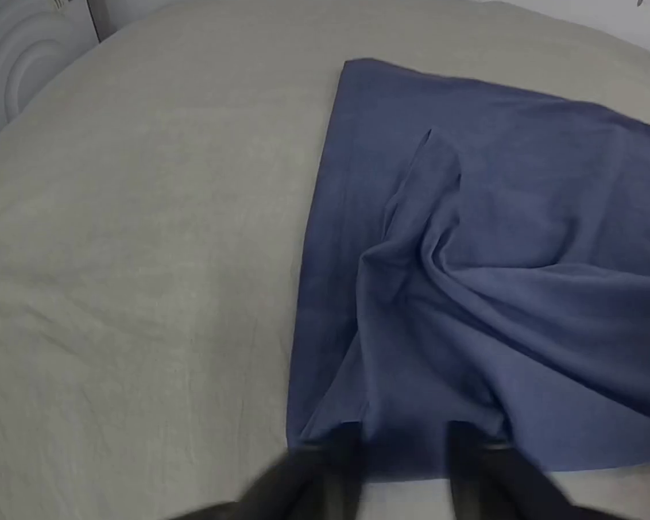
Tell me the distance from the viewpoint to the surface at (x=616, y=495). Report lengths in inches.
3.4 in

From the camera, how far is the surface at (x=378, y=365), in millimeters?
131 mm

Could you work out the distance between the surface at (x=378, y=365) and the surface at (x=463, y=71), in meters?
0.326 m

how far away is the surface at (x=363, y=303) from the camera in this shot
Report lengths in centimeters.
15.0 cm

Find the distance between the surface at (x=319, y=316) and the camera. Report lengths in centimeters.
15.5 cm

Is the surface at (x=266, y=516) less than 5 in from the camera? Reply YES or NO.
YES

